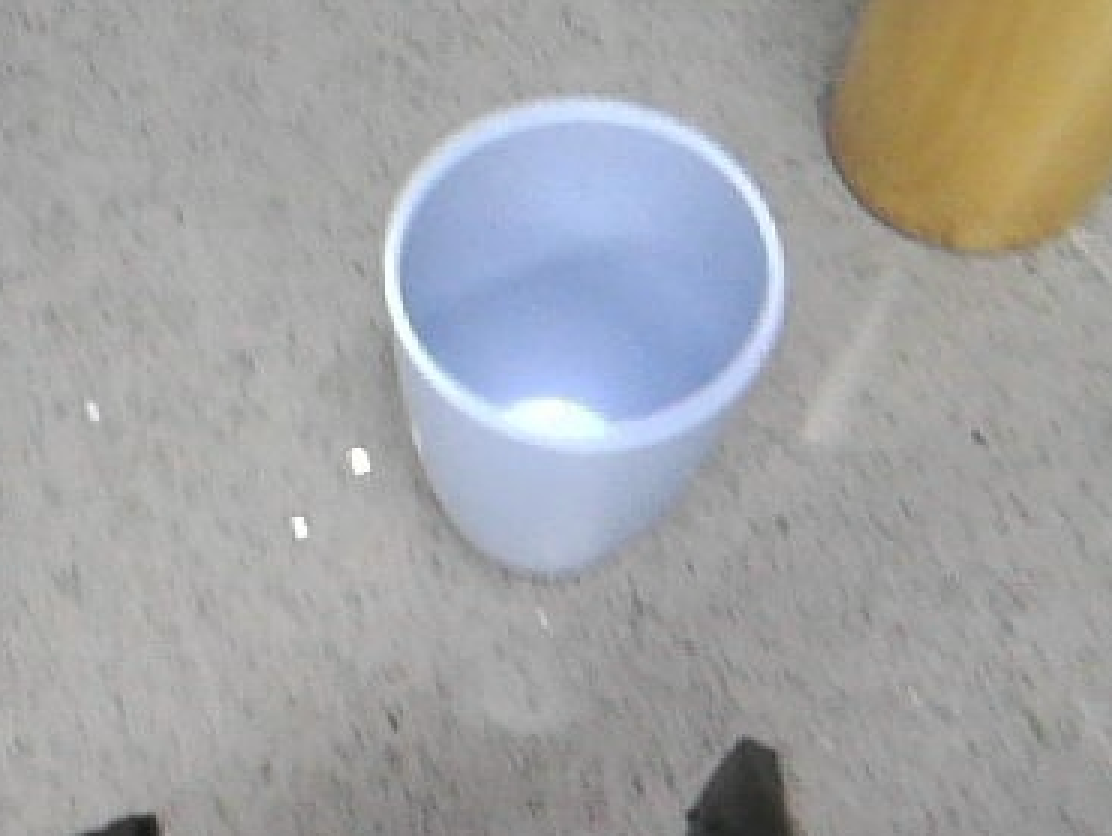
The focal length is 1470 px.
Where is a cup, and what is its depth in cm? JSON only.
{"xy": [584, 254], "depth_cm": 33.7}
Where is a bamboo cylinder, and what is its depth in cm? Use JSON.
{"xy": [1011, 61], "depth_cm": 34.9}
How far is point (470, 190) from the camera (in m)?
0.307
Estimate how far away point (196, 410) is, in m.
0.395
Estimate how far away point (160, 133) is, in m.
0.427
